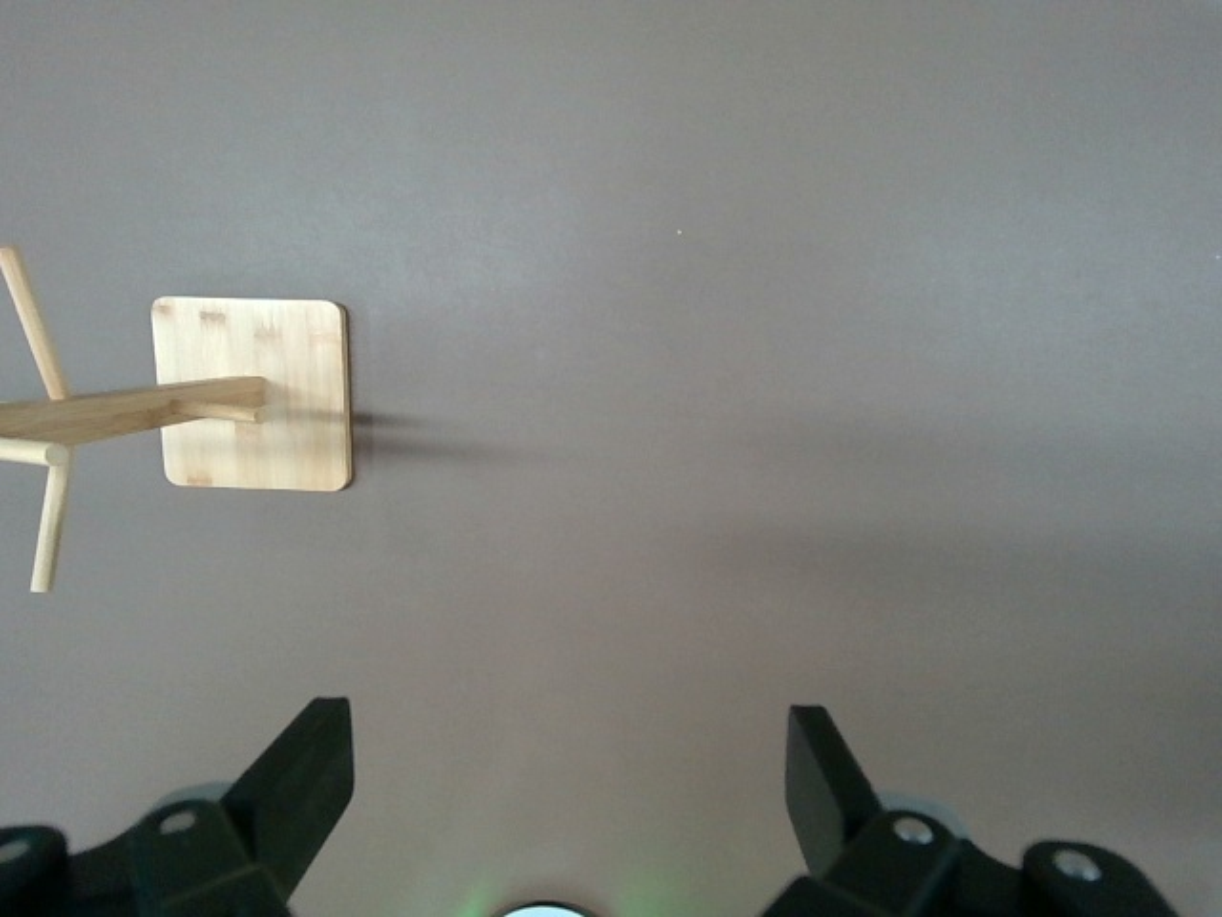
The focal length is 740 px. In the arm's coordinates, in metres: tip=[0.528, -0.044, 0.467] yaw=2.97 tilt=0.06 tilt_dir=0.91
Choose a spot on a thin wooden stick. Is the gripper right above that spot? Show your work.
Thin wooden stick: at (10, 258)
Where the gripper would land: (621, 461)
Offset right in the picture: about -0.313 m
Offset up in the picture: about 0.144 m
Picture right, in the arm's axes = (cos(yaw), sin(yaw)) = (cos(2.97), sin(2.97)) = (-0.985, 0.171)
Picture up, in the arm's axes = (-sin(yaw), cos(yaw)) = (-0.171, -0.985)
Move = offset right * picture right + offset up * picture up = -0.313 * (-0.985, 0.171) + 0.144 * (-0.171, -0.985) = (0.284, -0.195) m
Goal = tip + move = (0.528, -0.044) + (0.284, -0.195) = (0.812, -0.239) m
Distance to move = sqrt(0.284^2 + (-0.195)^2) = 0.345 m
Lined up (within 0.02 m)? 0.345 >= 0.02, so no
